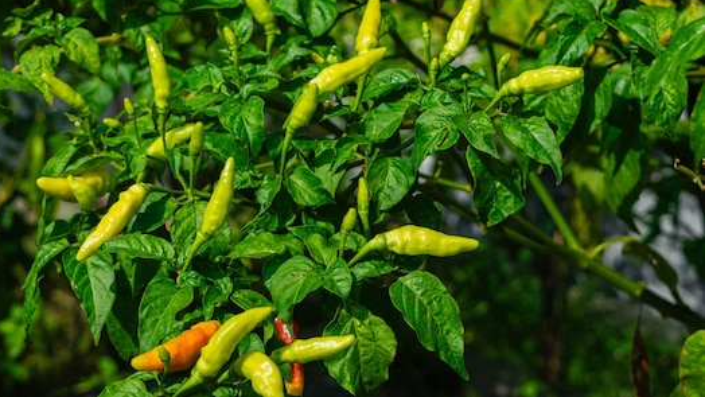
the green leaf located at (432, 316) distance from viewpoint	60 centimetres
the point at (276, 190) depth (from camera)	63 centimetres
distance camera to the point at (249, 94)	66 centimetres
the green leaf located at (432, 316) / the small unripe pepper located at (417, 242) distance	3 centimetres
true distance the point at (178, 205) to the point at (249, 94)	6 centimetres
